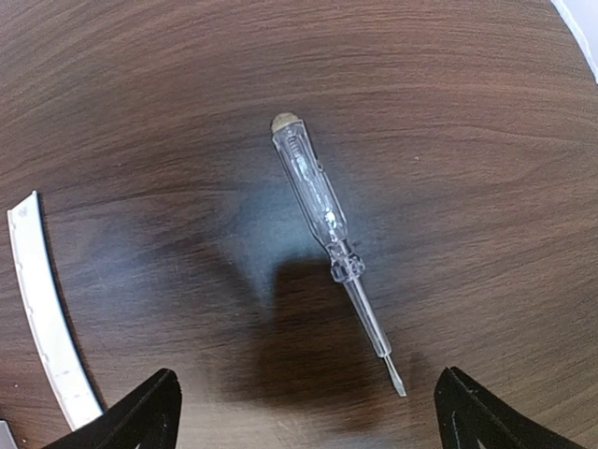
To pass between the screwdriver seen at (x=324, y=217) and the white cover strip seen at (x=67, y=378) without going around either, which side of the screwdriver seen at (x=324, y=217) should the fingers skim past, left or right?
Left

If this image were shown on a transparent display and viewed from its front, is the white cover strip seen at (x=67, y=378) to the left or right of the screwdriver seen at (x=324, y=217)?
Left

Does a band rising from the image's bottom edge touch the white cover strip seen at (x=67, y=378) before it touches the screwdriver seen at (x=324, y=217)?
Yes

If you rotated this photo by 180 degrees, would the screwdriver seen at (x=324, y=217) be the higher of the two, compared with the white cover strip seen at (x=67, y=378)?
No

